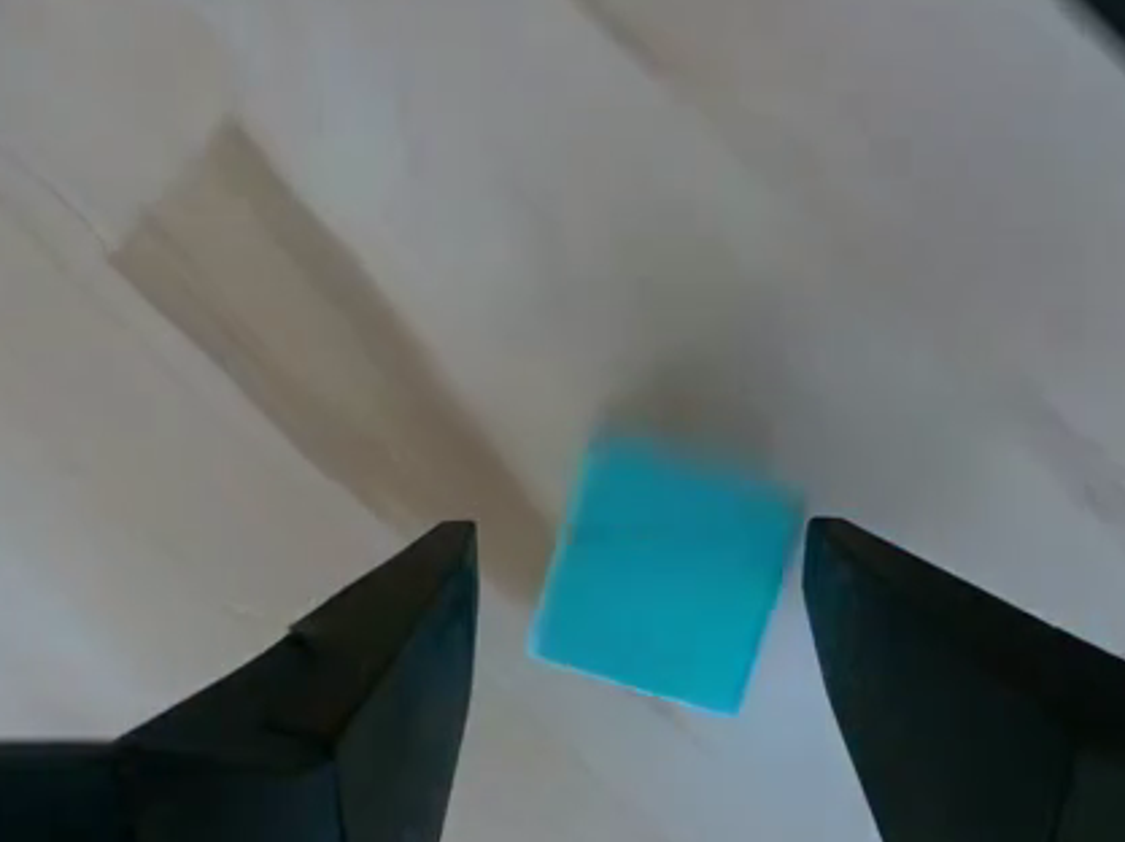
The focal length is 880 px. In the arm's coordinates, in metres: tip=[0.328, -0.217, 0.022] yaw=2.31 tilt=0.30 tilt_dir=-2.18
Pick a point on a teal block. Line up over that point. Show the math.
Teal block: at (667, 576)
Spot straight below the gripper: (652, 553)
Offset right in the image ≈ 0.002 m
Offset up in the image ≈ -0.002 m
Image right, in the arm's axes = (cos(yaw), sin(yaw)) = (cos(2.31), sin(2.31)) = (-0.674, 0.739)
Image up, in the arm's axes = (-sin(yaw), cos(yaw)) = (-0.739, -0.674)
Move = offset right × image right + offset up × image up = 0.002 × (-0.674, 0.739) + (-0.002) × (-0.739, -0.674) = (0.000, 0.003) m
Target = tip + move = (0.328, -0.217) + (0.000, 0.003) = (0.328, -0.214) m
Length of the move = √(0.000² + 0.003²) = 0.003 m
Lined up before moving (within 0.02 m)? 0.003 < 0.02, so yes
